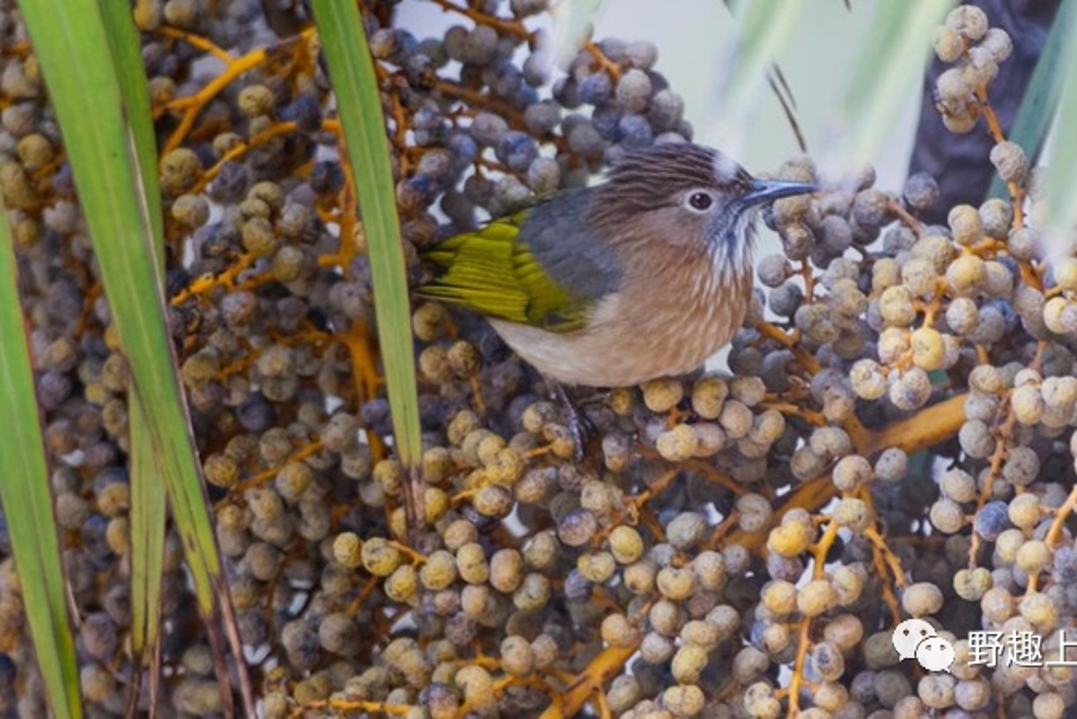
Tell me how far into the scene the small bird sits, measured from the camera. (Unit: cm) 63.1 cm
